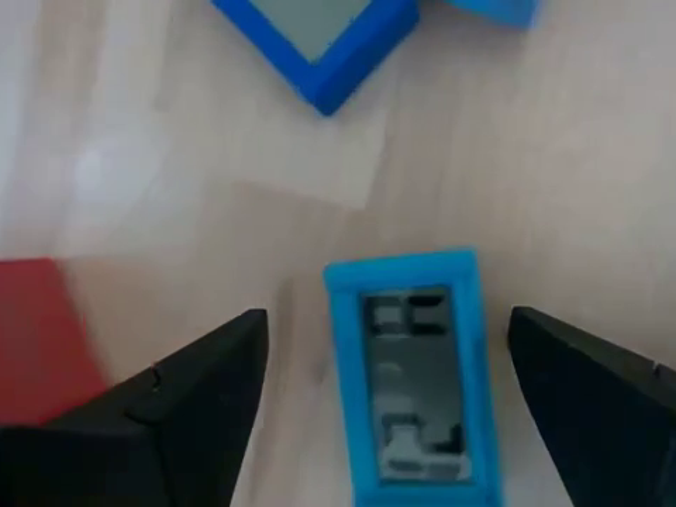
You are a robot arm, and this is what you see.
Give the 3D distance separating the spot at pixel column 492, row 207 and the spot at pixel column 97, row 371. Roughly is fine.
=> approx. 124 millimetres
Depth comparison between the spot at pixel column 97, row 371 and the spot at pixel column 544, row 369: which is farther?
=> the spot at pixel column 97, row 371
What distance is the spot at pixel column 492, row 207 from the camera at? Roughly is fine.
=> approx. 111 millimetres
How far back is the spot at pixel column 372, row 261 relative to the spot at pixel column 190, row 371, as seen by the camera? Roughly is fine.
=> approx. 34 millimetres
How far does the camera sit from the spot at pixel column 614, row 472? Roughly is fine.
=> approx. 70 millimetres
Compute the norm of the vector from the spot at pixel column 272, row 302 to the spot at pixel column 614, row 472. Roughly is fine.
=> approx. 86 millimetres
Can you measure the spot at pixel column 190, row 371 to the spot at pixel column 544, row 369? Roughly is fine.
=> approx. 67 millimetres
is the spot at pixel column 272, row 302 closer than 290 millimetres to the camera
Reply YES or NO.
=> YES
